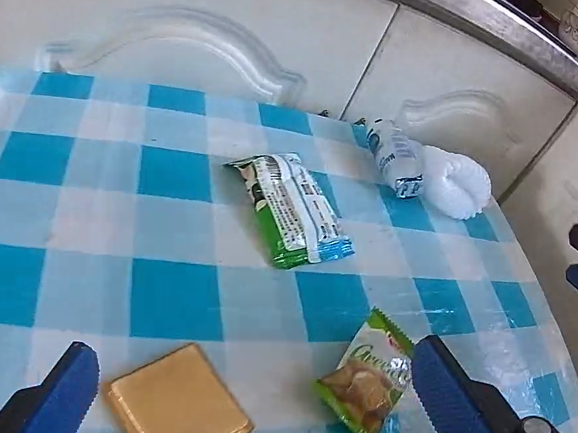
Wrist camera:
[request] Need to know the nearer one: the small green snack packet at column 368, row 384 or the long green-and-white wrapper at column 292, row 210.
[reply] small green snack packet
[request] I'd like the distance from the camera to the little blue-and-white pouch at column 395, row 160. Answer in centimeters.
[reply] 37.6
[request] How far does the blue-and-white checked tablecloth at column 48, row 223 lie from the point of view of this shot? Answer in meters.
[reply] 0.246
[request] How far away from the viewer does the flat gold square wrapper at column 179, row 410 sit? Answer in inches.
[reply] 7.6
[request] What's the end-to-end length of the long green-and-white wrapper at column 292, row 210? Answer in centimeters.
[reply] 9.7
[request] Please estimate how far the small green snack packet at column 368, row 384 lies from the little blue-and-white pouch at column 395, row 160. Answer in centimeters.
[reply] 23.1
